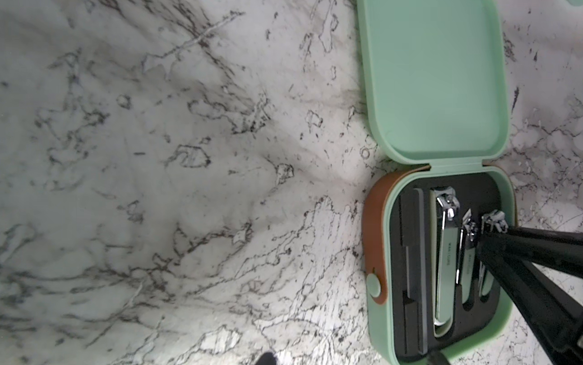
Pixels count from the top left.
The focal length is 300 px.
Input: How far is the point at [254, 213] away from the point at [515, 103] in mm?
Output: 198 millimeters
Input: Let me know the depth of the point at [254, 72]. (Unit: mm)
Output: 138 millimeters
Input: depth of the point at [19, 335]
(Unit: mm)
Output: 116 millimeters
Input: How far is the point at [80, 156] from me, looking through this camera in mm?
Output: 120 millimeters
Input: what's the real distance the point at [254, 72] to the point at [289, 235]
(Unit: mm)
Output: 70 millimeters
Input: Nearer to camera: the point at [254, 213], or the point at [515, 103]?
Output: the point at [254, 213]
